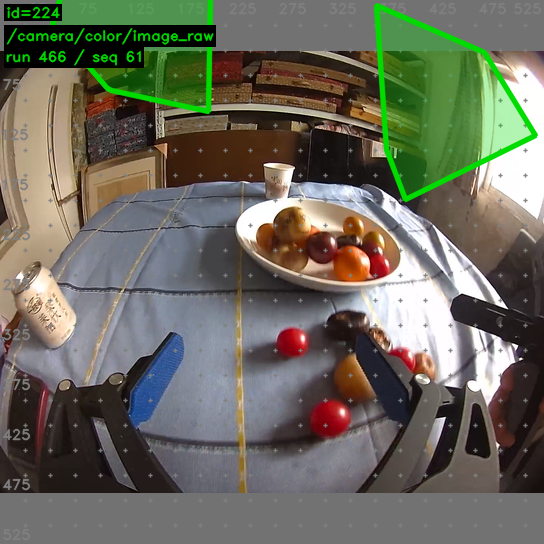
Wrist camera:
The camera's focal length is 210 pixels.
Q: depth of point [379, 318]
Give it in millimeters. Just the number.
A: 227
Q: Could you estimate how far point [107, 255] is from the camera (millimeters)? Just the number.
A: 277
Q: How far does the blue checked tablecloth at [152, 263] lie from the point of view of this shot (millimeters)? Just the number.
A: 273
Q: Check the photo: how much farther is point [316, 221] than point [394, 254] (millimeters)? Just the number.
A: 108
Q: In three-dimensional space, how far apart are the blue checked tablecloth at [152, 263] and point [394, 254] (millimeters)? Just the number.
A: 364
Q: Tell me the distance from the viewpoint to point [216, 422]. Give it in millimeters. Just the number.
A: 131
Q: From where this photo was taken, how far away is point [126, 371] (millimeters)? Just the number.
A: 149
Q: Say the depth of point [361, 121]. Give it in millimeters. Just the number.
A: 1076
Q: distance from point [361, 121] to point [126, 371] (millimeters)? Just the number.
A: 1631
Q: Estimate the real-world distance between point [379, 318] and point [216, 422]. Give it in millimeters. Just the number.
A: 207
